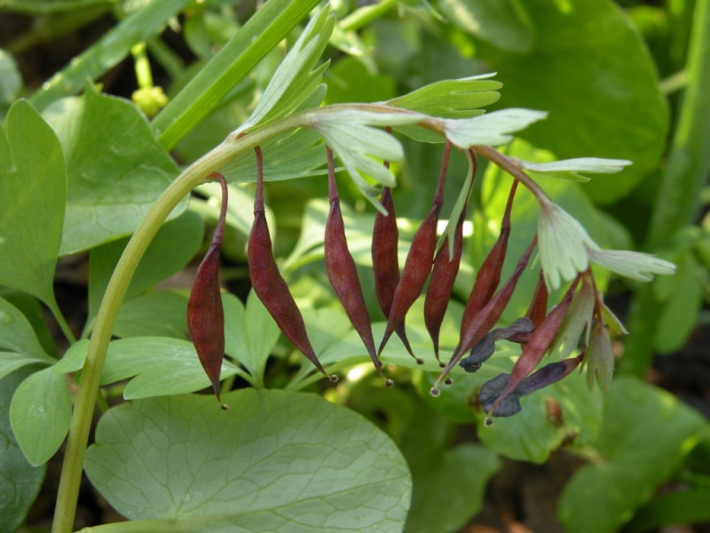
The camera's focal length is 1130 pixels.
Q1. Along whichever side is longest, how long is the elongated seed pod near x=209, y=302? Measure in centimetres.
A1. 2.6 cm or so.

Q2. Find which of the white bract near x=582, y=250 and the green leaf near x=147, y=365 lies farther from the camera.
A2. That's the green leaf.

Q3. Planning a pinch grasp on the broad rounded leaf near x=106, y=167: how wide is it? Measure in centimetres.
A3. My estimate is 2.1 cm.

